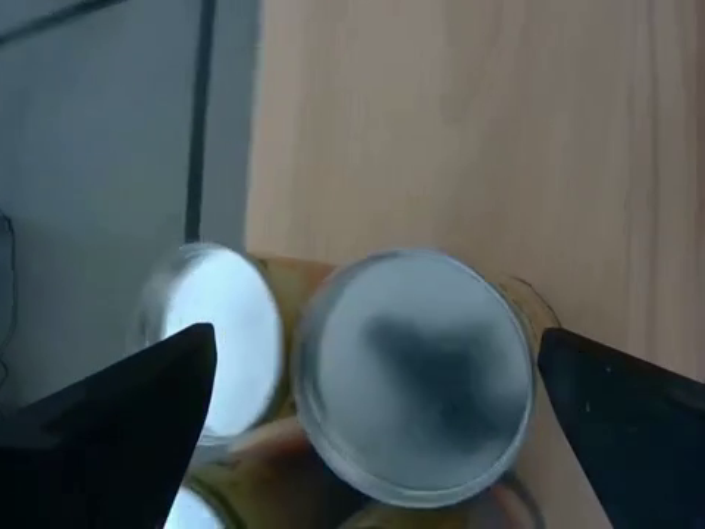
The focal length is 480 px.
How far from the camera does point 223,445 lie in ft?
0.513

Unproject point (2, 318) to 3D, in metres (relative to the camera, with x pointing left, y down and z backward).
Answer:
(1.596, 0.244, -2.120)

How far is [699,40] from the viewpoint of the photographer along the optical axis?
307mm

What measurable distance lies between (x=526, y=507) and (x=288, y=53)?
25.6cm

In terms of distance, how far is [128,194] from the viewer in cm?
181.3

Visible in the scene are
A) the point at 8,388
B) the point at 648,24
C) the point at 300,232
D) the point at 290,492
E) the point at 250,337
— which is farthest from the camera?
the point at 8,388

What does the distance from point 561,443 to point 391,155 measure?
149 mm

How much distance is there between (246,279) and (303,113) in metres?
0.144

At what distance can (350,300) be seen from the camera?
0.437ft

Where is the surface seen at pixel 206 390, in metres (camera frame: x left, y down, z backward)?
(0.030, 0.026, -0.097)

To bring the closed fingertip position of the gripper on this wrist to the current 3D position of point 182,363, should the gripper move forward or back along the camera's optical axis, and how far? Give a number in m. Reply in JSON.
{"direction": "back", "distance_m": 0.025}

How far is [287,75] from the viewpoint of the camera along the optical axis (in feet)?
0.887

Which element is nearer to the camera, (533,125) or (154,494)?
(154,494)

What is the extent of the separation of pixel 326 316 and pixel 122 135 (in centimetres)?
200.8

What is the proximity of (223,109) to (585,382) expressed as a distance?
169.7 cm

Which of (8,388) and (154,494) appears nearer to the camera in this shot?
(154,494)

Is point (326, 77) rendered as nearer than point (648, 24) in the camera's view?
Yes

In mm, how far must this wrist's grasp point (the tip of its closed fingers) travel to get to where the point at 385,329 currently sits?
18

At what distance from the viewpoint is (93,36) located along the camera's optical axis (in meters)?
1.992

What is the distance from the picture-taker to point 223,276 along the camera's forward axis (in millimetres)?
154

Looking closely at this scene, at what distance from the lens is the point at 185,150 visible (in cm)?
169.1

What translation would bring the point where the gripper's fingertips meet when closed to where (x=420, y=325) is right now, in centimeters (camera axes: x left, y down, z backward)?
(-0.9, -0.4, -1.3)

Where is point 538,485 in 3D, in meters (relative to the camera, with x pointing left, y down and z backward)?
(-0.076, 0.091, -0.194)

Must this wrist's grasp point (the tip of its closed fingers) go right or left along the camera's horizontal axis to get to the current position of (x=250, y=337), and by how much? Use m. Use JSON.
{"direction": "left", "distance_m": 0.040}

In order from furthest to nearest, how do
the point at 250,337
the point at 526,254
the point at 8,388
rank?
the point at 8,388 → the point at 526,254 → the point at 250,337

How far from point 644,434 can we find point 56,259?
2314 mm

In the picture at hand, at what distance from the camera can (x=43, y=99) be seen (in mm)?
2125
